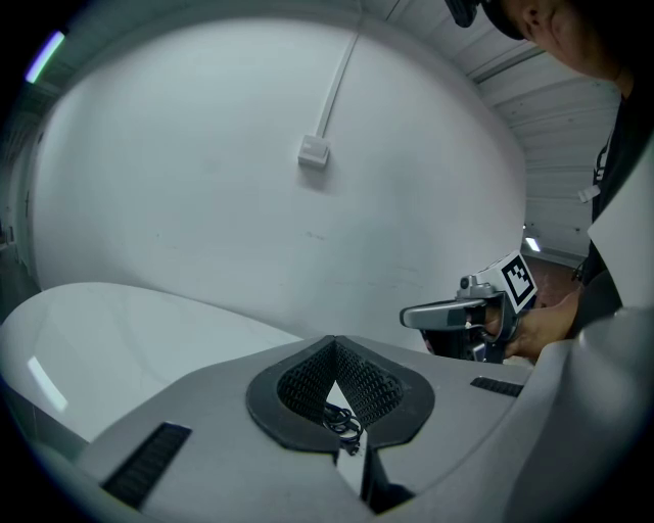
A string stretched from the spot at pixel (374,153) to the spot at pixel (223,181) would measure 0.53 m.
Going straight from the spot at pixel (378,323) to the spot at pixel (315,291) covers 0.33 m.
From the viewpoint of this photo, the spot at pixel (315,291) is 0.55 m away.
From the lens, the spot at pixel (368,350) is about 0.08 m away.
